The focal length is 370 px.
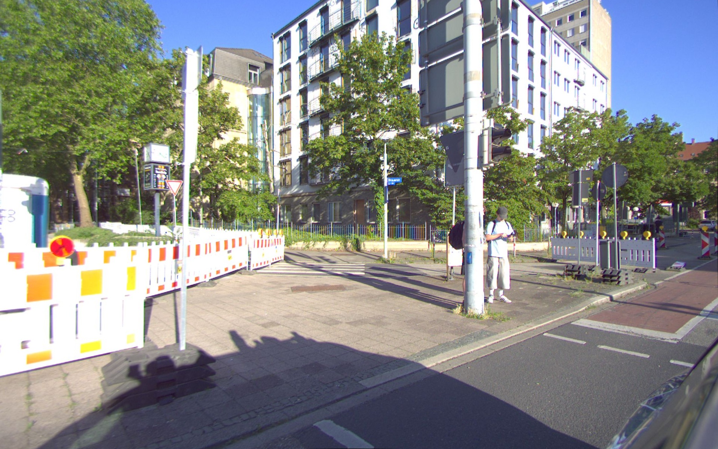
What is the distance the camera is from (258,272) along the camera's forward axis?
36.3 feet

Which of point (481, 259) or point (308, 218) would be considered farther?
point (308, 218)

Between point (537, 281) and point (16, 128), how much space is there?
32.8 metres

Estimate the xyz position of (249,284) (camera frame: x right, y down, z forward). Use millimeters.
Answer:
(-2516, 1487, 8956)

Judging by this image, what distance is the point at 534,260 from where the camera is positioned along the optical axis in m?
16.6

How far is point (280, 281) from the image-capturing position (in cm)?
946

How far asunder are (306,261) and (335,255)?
1977mm

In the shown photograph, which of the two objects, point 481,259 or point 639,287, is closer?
point 481,259

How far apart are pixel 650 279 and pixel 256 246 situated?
1112 centimetres

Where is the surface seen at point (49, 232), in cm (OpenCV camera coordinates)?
(-668, 26, 813)

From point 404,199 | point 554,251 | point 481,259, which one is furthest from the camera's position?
point 404,199

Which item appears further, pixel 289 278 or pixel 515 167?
pixel 515 167

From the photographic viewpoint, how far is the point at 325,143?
17521mm

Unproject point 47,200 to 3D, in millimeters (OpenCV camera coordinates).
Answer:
(-6521, -396, 7900)

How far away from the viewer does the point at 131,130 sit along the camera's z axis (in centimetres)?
2795

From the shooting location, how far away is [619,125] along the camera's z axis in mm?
27196

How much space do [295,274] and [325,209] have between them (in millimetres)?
18772

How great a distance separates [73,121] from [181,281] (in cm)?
2799

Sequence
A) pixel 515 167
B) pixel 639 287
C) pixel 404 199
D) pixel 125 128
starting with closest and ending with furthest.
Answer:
pixel 639 287 < pixel 515 167 < pixel 404 199 < pixel 125 128

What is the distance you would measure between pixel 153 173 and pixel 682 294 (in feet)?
71.7

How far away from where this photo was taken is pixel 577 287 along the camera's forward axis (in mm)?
8359

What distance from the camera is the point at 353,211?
26932 millimetres

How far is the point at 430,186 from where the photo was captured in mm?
20436
